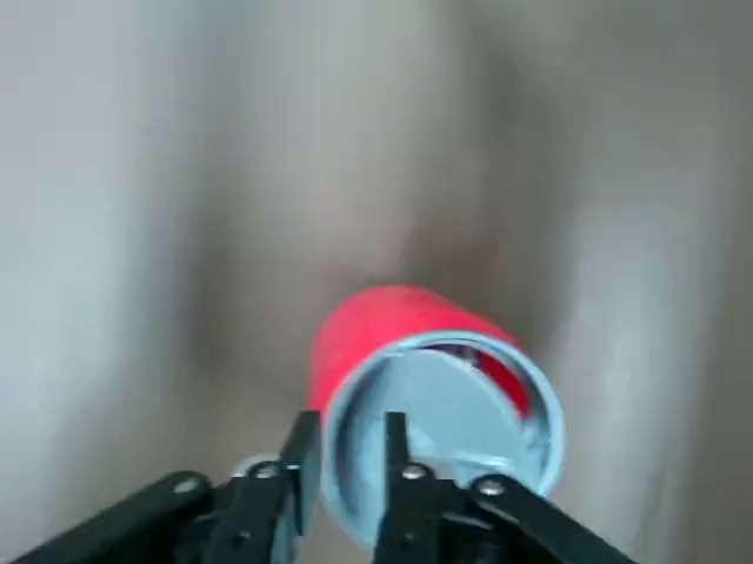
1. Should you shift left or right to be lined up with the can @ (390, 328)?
Right
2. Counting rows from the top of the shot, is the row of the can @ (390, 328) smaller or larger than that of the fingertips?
Smaller
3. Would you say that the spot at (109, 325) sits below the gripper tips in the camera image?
No
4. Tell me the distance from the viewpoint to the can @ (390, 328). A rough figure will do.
33 cm
